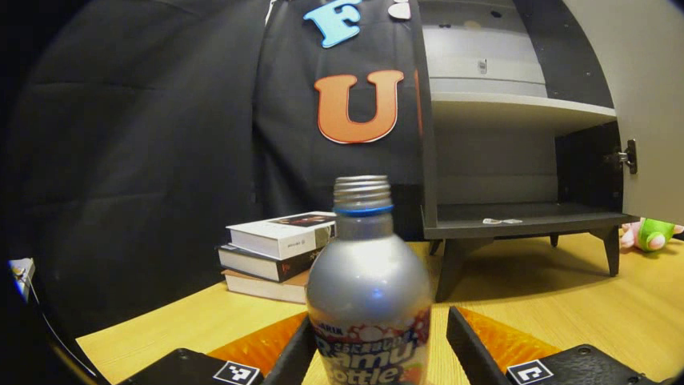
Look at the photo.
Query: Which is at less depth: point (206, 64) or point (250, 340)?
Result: point (250, 340)
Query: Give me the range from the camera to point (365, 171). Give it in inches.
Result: 31.1 inches
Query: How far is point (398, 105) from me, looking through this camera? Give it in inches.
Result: 29.9 inches
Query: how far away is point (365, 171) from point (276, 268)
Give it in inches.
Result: 19.9 inches
